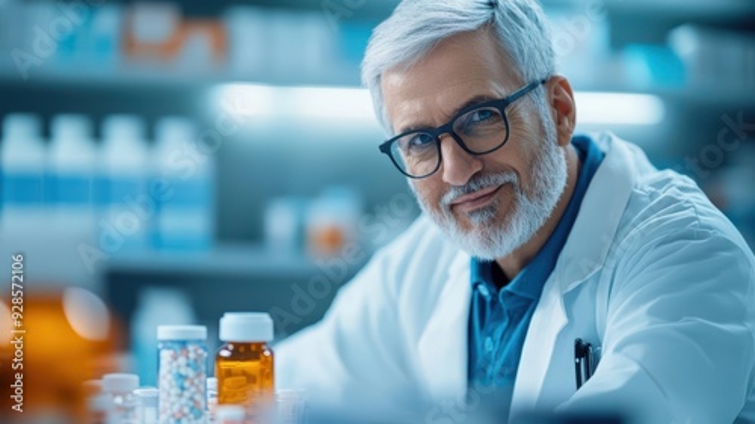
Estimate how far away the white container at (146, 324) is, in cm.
247.1
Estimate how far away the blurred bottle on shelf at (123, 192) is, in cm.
236.7
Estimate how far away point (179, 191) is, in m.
2.41
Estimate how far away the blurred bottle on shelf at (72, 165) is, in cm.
233.6
